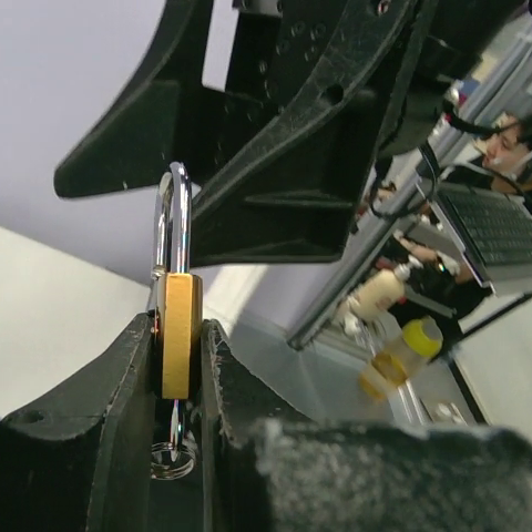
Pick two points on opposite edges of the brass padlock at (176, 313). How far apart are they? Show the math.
Real size ≈ 6.6 cm
Edge pixels: (176, 163), (176, 399)
Apparent size = 399 - 163 = 236 px
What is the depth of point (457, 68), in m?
0.23
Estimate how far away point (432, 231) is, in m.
0.82
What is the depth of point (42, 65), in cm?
71.7
